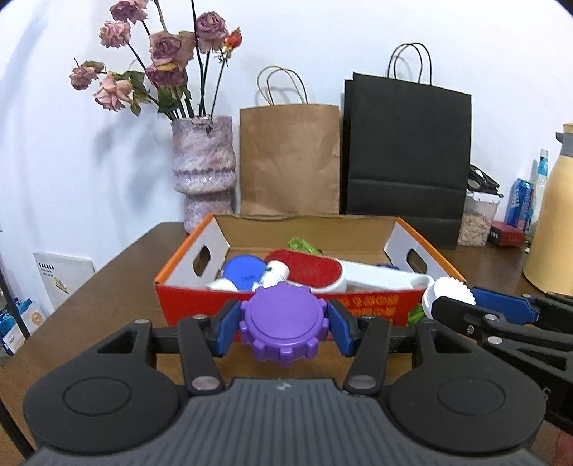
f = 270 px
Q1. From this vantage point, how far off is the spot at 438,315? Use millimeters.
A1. Approximately 147 mm.

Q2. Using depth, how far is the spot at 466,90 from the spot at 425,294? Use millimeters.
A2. They're about 590 mm apart.

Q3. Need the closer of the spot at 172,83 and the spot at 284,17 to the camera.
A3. The spot at 172,83, I think.

